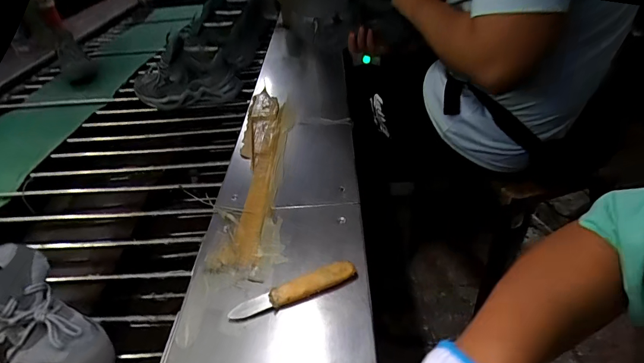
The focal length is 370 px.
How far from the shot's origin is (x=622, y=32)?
1.893ft

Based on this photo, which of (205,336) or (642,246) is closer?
(642,246)

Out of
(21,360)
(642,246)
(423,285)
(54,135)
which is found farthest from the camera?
(423,285)

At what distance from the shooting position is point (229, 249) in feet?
1.755

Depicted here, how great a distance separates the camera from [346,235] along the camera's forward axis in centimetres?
53.8

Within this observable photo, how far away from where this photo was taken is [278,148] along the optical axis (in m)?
0.726

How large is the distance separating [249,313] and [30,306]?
0.804 feet

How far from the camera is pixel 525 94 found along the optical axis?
618 millimetres

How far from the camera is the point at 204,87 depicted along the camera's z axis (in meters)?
0.934

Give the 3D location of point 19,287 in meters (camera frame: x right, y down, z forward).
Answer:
(-0.342, 0.120, 0.420)

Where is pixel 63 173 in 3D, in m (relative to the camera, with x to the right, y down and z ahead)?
(-0.545, -0.017, 0.784)

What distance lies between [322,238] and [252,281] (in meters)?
0.116

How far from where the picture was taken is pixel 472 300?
1247 millimetres

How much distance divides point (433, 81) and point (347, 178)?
0.828 feet

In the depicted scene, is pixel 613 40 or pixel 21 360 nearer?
pixel 21 360

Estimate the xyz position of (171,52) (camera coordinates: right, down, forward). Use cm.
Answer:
(-36.0, -31.0, 89.3)

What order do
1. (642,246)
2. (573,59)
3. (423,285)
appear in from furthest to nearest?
(423,285) → (573,59) → (642,246)

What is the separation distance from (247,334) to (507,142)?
561mm

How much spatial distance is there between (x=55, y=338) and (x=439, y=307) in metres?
1.109

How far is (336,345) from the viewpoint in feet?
1.352

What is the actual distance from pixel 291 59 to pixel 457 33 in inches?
26.50

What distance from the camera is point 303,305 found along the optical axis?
1.510ft

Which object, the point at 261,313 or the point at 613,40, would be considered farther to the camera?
the point at 613,40
